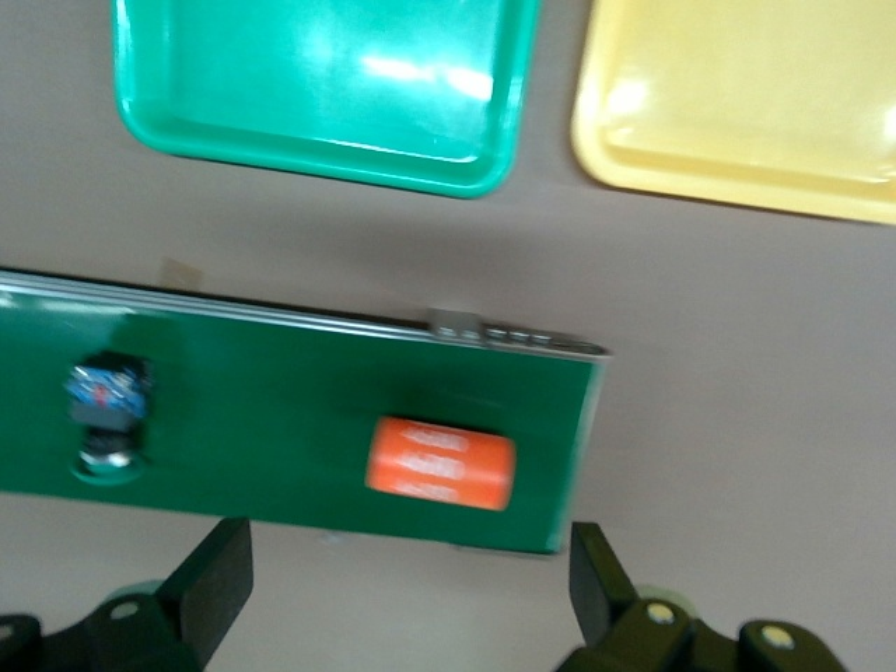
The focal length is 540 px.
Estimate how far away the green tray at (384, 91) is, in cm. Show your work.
Physical size ≈ 25.5 cm
Edges: (118, 98), (522, 98)
Size in the image = 522 − 118 = 404 px
Distance from the camera = focal length × physical size ÷ size in the image = 540 × 25.5 ÷ 404 = 34.1 cm
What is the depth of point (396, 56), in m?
0.35
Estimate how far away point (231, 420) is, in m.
0.36
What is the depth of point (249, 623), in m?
0.50
